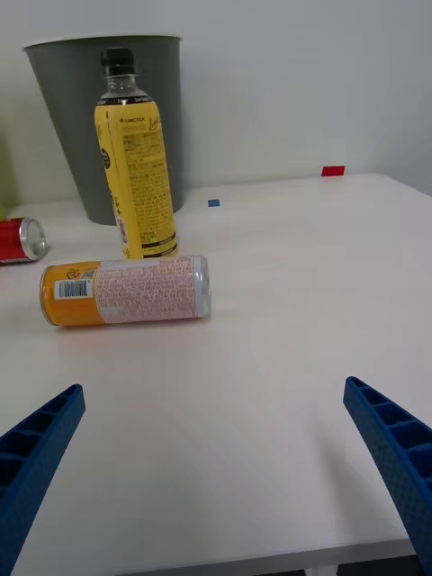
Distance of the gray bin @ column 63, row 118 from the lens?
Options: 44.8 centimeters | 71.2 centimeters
44.8 centimeters
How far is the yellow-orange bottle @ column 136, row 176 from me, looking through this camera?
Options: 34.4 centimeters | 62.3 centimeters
34.4 centimeters
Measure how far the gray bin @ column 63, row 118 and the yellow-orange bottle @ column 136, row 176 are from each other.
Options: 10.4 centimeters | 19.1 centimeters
19.1 centimeters
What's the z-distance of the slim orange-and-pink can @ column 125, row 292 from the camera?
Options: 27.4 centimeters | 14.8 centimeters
27.4 centimeters
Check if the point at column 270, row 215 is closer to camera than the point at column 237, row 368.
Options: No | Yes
No
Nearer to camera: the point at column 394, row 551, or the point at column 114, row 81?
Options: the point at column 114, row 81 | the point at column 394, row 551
the point at column 394, row 551
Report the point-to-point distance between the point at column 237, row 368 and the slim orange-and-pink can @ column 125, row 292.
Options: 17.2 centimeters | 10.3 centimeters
10.3 centimeters
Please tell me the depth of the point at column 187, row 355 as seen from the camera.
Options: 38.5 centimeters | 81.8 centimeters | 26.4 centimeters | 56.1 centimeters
26.4 centimeters
